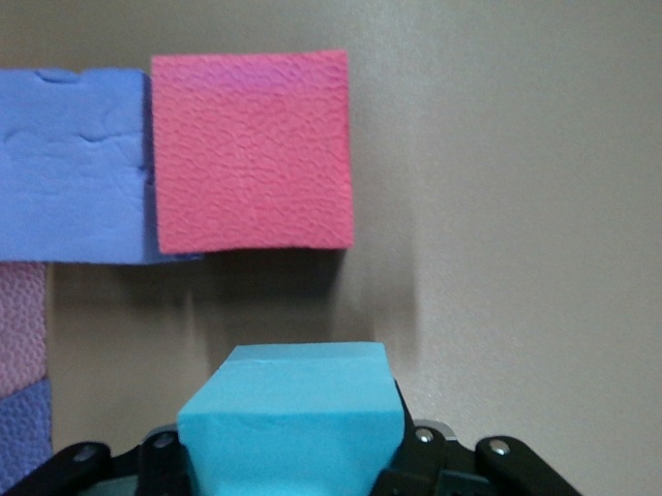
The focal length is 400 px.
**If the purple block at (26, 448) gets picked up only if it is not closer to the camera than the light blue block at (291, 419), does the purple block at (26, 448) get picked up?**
Yes

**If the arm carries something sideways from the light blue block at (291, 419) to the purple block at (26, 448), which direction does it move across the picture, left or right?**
Left

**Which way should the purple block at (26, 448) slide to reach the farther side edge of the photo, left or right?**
Right

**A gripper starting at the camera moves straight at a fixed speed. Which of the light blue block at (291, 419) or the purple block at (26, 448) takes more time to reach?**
The purple block

